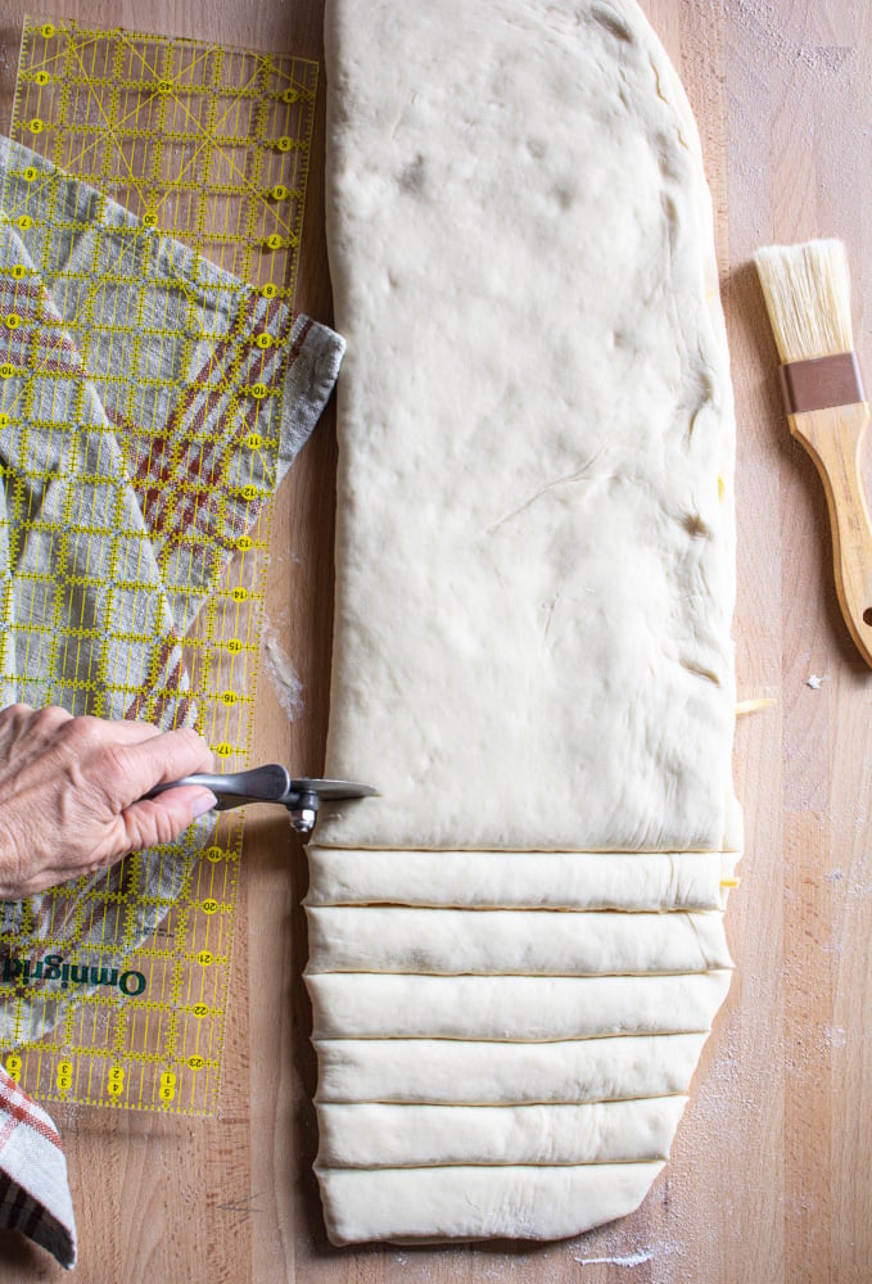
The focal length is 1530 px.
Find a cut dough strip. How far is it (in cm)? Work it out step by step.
Pixel: (522, 881)
Edges: (310, 877), (730, 877)
Apparent size = 730 - 310 = 420 px
True size ≈ 21.0 cm
Depth = focal length * true size / apparent size = 1530 * 21.0 / 420 = 76.5 cm
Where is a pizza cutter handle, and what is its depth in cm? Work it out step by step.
Pixel: (238, 786)
Edges: (149, 790), (289, 783)
Apparent size = sqrt((289 - 149)^2 + (790 - 783)^2) = 140 px
True size ≈ 6.5 cm
Depth = focal length * true size / apparent size = 1530 * 6.5 / 140 = 71.0 cm
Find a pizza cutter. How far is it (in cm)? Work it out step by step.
Pixel: (271, 791)
Edges: (156, 786), (371, 796)
Apparent size = sqrt((371 - 156)^2 + (796 - 786)^2) = 215 px
True size ≈ 10.0 cm
Depth = focal length * true size / apparent size = 1530 * 10.0 / 215 = 71.2 cm
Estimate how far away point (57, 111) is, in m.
0.830
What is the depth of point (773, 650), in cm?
84.2
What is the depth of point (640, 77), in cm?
82.4
